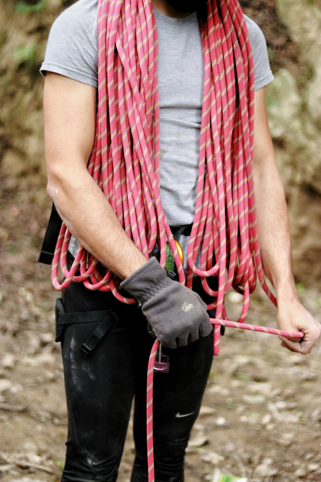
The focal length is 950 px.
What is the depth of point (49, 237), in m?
3.242
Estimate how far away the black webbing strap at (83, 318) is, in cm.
302.9
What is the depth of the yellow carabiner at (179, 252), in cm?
295.3
